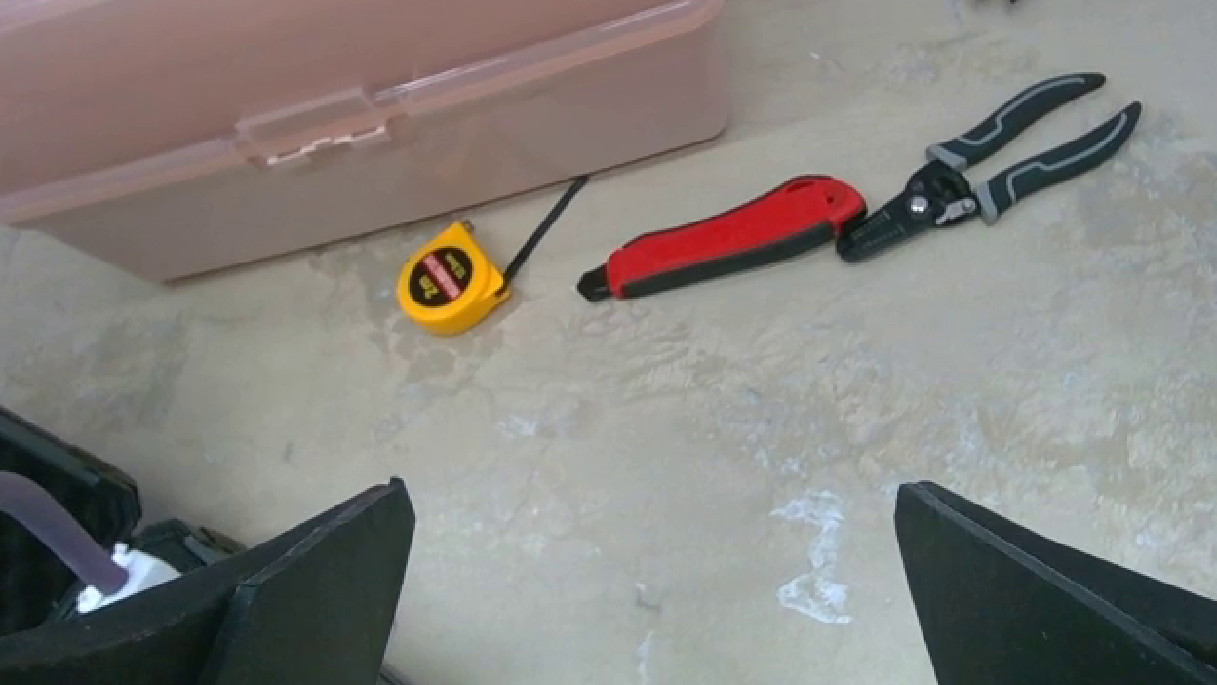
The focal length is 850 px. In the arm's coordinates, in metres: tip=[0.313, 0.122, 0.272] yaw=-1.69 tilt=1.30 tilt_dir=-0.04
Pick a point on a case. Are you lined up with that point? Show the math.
Case: pixel (246, 34)
Spot straight below the gripper: (817, 680)
Error right in the image ≈ -0.217 m
Error up in the image ≈ 0.262 m
Image right, in the arm's axes = (cos(yaw), sin(yaw)) = (cos(-1.69), sin(-1.69)) = (-0.119, -0.993)
Image up, in the arm's axes = (-sin(yaw), cos(yaw)) = (0.993, -0.119)
Move = error right · image right + error up · image up = -0.217 · (-0.119, -0.993) + 0.262 · (0.993, -0.119) = (0.286, 0.184) m
New position = tip + move = (0.313, 0.122) + (0.286, 0.184) = (0.599, 0.306) m
Distance to move = √(0.286² + 0.184²) = 0.340 m
Lined up (within 0.02 m)? 0.340 ≥ 0.02, so no
